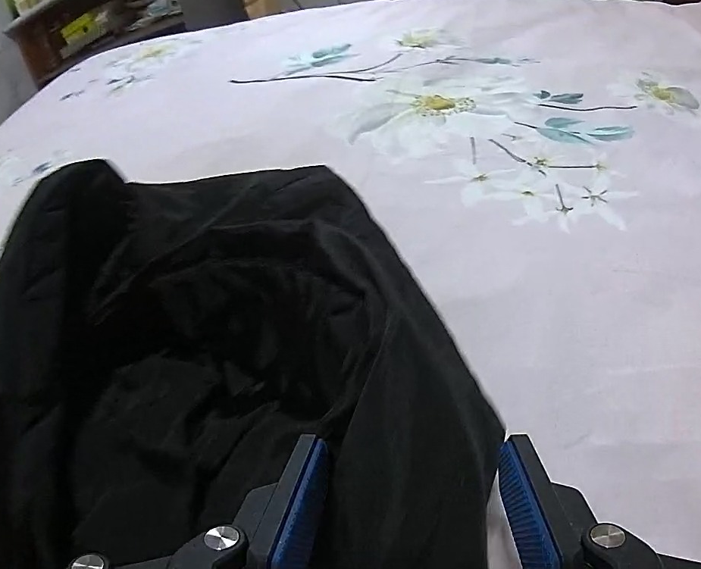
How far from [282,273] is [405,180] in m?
0.16

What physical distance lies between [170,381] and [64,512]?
80mm

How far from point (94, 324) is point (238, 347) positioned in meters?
0.08

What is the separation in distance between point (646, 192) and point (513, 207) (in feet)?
0.32

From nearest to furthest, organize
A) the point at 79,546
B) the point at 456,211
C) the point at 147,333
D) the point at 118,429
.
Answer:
the point at 79,546 → the point at 118,429 → the point at 147,333 → the point at 456,211

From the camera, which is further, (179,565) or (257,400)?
(257,400)

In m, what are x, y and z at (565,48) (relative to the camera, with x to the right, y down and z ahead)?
(0.233, -0.277, 0.444)

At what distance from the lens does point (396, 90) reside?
406 mm

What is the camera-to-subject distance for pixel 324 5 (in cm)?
146.4

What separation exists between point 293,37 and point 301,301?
55.4 cm

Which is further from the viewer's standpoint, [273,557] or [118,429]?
[118,429]

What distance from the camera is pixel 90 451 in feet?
0.59

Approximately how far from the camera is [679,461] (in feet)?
0.49

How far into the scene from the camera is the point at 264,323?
185 mm

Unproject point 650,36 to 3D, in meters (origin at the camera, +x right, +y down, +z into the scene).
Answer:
(0.377, -0.343, 0.461)

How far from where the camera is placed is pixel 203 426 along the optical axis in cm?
18.2

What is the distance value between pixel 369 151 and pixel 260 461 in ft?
0.80

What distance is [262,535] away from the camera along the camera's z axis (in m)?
0.08

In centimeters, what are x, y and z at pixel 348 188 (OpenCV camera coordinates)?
(-0.2, -4.9, 23.4)

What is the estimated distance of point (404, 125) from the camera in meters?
0.36

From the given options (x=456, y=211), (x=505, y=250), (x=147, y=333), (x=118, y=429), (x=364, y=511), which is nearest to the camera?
(x=364, y=511)

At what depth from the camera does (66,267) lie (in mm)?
192

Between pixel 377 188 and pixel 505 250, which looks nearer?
pixel 505 250
